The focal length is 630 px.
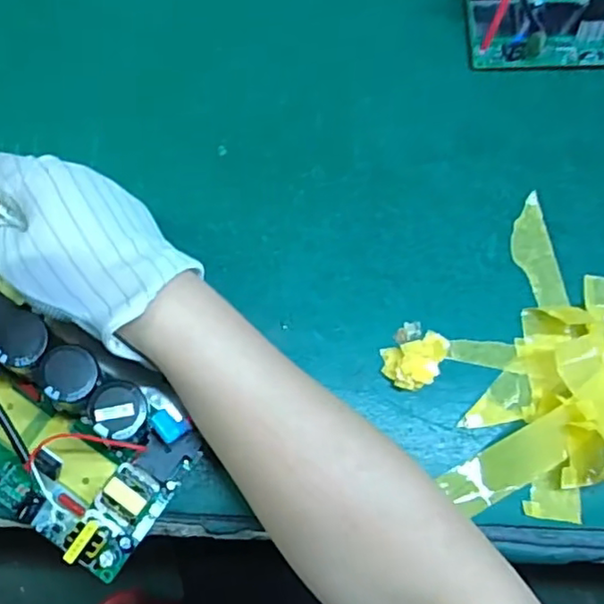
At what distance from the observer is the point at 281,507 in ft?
0.94

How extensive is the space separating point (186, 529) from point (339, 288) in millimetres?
169

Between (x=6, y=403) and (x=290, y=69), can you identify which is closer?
(x=6, y=403)

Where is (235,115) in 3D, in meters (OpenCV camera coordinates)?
(-0.044, -0.114, 0.417)

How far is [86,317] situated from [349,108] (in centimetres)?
23.3

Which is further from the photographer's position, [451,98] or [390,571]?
[451,98]

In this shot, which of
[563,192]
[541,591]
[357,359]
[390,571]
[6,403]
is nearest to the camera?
[390,571]

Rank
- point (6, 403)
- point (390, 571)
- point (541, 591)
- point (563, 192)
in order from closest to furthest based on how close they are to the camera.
point (390, 571), point (6, 403), point (563, 192), point (541, 591)

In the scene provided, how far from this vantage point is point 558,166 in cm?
43.6

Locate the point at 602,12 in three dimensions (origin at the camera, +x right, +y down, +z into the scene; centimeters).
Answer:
(18.6, -17.8, 46.4)

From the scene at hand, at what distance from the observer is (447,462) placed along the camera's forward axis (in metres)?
0.37

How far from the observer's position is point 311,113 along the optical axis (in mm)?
426

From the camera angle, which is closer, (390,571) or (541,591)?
(390,571)

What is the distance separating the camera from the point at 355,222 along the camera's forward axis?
40.8 cm

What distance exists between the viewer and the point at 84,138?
395mm

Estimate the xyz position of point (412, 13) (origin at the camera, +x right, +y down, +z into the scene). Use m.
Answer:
(0.068, -0.183, 0.459)

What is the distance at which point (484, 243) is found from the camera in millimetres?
417

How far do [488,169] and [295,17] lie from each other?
16.0 centimetres

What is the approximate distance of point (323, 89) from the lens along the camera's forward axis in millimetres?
435

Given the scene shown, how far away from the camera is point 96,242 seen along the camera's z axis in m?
0.29

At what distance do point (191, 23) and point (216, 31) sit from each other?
18 mm

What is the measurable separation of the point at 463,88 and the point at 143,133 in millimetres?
205
